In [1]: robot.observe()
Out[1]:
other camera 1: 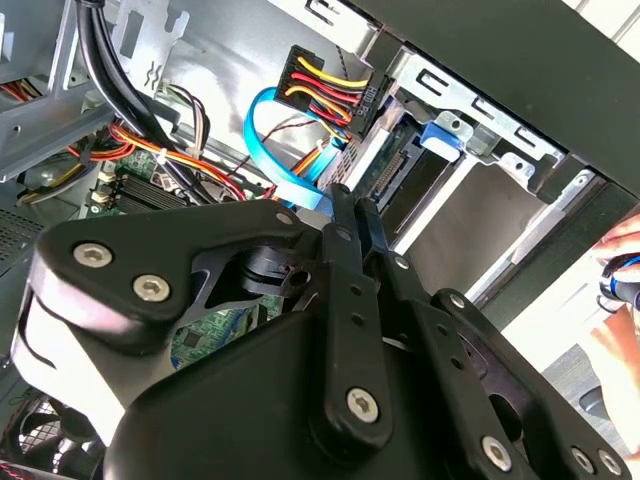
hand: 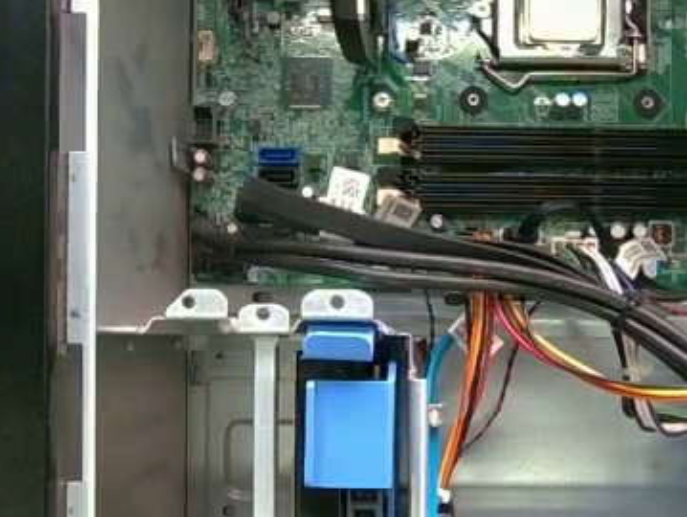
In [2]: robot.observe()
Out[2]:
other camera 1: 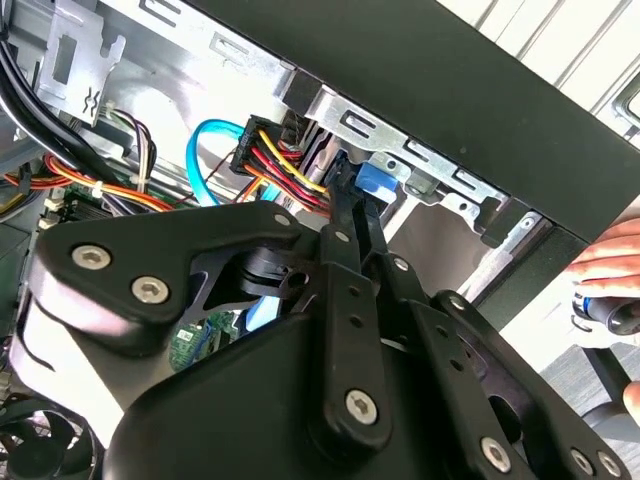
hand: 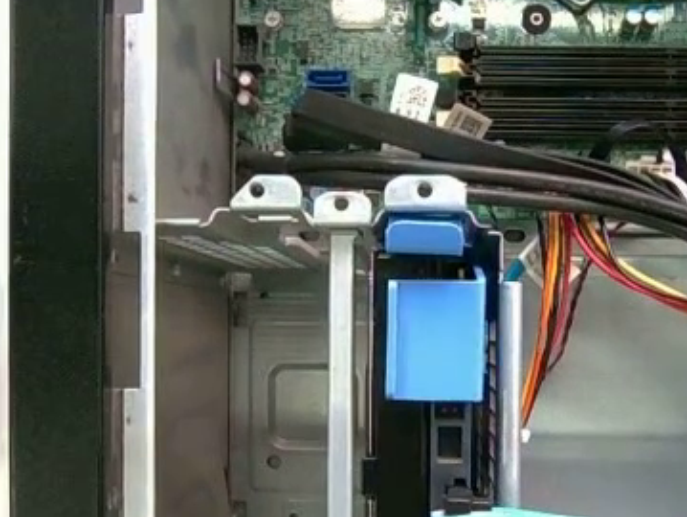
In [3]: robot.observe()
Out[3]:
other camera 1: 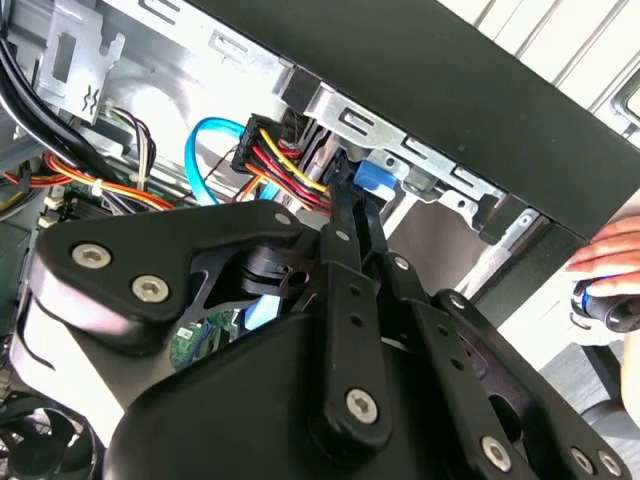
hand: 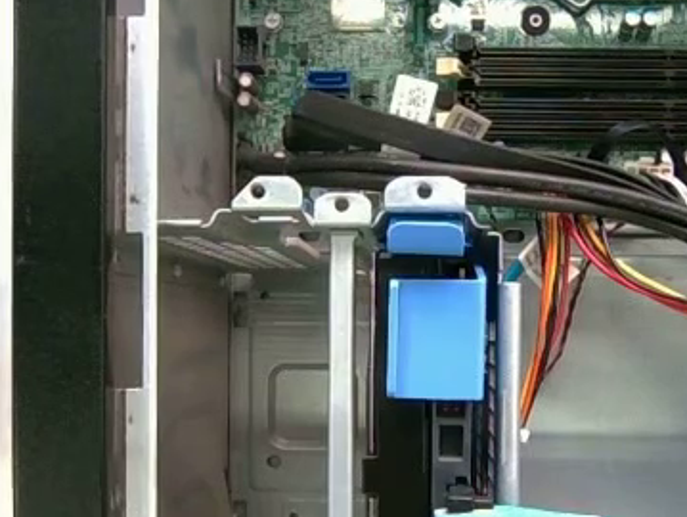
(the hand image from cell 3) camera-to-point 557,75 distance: 300 millimetres
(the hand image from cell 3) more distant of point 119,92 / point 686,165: Point 686,165
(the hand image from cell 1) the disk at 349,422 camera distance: 181 millimetres
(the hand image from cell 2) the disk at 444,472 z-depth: 162 millimetres
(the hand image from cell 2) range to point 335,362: 166 millimetres
